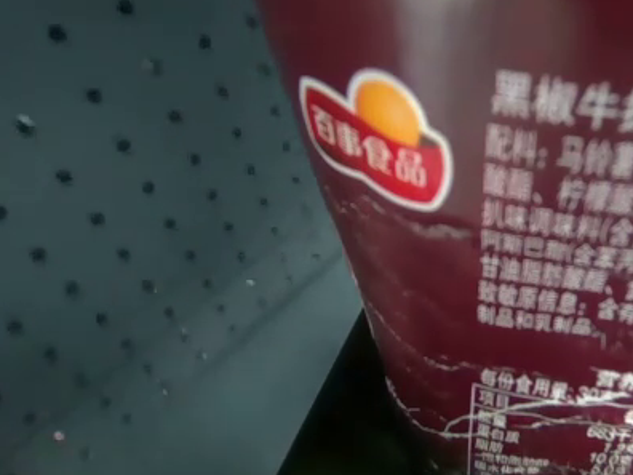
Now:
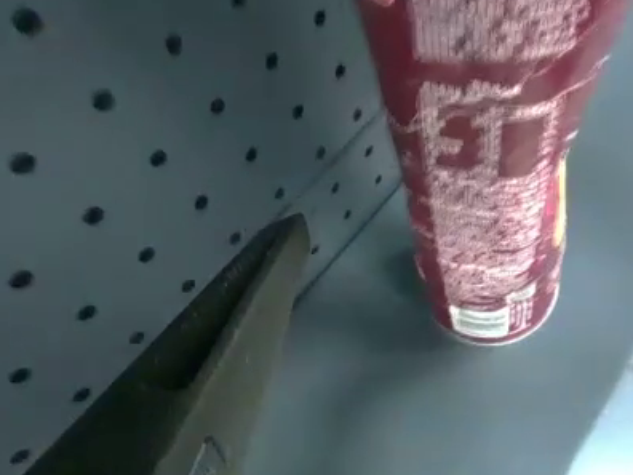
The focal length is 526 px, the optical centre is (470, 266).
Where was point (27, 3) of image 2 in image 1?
[178, 108]
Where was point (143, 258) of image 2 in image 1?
[187, 256]
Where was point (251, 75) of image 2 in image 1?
[273, 155]
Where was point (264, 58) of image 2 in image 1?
[283, 145]
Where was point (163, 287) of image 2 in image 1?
[193, 279]
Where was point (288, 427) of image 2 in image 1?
[255, 400]
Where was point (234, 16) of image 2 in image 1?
[271, 121]
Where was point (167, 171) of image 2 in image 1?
[215, 204]
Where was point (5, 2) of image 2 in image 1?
[170, 107]
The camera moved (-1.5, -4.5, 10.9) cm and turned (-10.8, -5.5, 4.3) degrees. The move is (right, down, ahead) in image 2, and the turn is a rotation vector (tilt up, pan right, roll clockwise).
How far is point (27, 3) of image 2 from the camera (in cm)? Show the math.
In image 1: (178, 108)
Lens distortion: small
With the camera's turn undone = (178, 108) rotated by (10.8, 5.5, -4.3) degrees = (208, 25)
Parallax in x = 208 - 27 = 181 px
Pixels from centre = 208 - 470 = -262 px
Depth = (focal length * move right - pixels from centre * move ahead) / parallax = (526 * (-1.5) - (-262) * 10.9) / 181 = (-789 - (-2855.8)) / 181 = 2066.8 / 181 = 11.4 cm
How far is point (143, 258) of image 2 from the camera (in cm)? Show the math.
In image 1: (187, 256)
Lens distortion: small
With the camera's turn undone = (187, 256) rotated by (10.8, 5.5, -4.3) degrees = (241, 177)
Parallax in x = 241 - 143 = 98 px
Pixels from centre = 241 - 470 = -229 px
Depth = (focal length * move right - pixels from centre * move ahead) / parallax = (526 * (-1.5) - (-229) * 10.9) / 98 = (-789 - (-2496.1)) / 98 = 1707.1 / 98 = 17.4 cm
